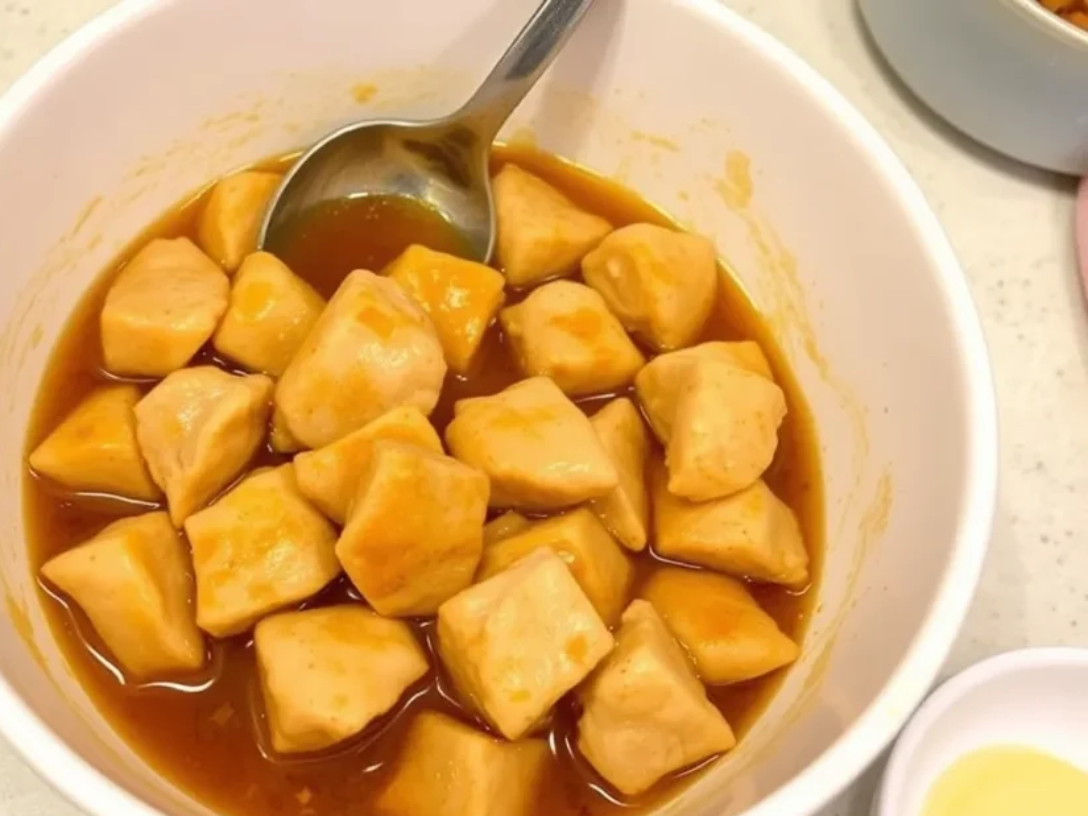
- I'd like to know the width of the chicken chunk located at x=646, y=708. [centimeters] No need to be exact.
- 3cm
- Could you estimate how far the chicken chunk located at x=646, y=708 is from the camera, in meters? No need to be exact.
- 0.34m
